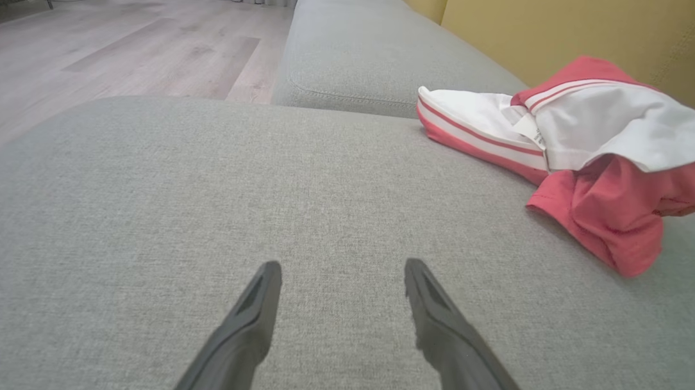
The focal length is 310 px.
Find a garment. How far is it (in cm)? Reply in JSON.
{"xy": [613, 147], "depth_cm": 19.1}
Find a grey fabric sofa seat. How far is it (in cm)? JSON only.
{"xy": [108, 229], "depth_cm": 18.3}
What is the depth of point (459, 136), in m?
0.30
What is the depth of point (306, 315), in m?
0.16
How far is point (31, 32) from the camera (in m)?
1.60
